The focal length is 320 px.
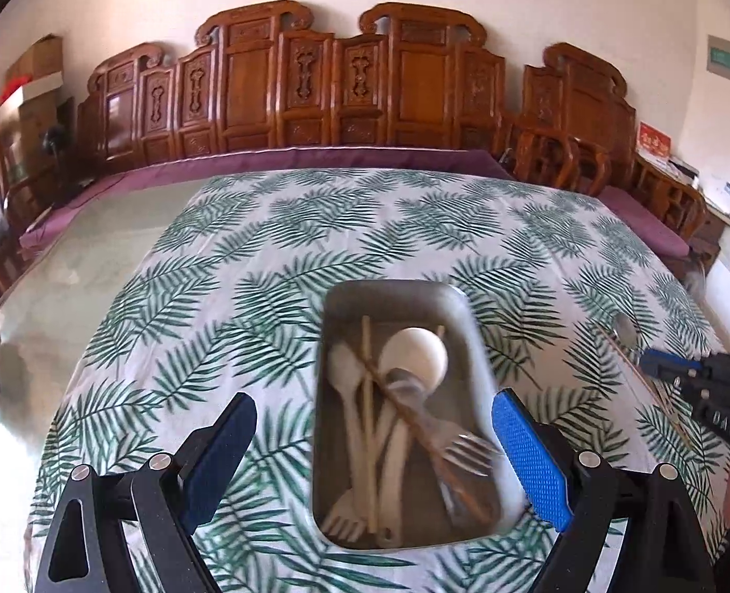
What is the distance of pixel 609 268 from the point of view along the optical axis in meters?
0.41

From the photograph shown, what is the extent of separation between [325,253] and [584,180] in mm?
861

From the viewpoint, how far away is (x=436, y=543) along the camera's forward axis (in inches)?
6.28

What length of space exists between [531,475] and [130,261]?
1.710 ft

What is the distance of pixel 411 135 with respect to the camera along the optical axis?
1.14 m

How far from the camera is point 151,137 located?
1.08 metres

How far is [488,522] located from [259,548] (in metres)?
0.16

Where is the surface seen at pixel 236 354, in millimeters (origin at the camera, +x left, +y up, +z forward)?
(119, -52, 275)

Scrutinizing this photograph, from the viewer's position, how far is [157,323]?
298 millimetres

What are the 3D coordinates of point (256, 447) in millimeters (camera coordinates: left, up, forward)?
(82, -112, 210)

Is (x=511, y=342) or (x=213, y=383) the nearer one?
(x=213, y=383)

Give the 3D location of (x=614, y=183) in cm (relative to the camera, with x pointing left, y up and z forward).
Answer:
(-123.8, 58.3, 116.0)

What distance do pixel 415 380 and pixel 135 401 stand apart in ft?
0.83

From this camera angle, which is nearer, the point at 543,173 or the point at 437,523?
the point at 437,523

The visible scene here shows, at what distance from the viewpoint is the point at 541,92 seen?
3.347 ft

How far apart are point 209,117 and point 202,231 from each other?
3.275ft

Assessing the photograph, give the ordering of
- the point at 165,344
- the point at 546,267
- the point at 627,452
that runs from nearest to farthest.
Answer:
the point at 627,452, the point at 165,344, the point at 546,267

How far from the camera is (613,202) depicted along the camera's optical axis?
90.8cm

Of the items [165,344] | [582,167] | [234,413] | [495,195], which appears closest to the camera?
[234,413]

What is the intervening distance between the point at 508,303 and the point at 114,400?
0.43m

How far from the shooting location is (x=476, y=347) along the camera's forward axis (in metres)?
0.23

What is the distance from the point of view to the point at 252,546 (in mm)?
153
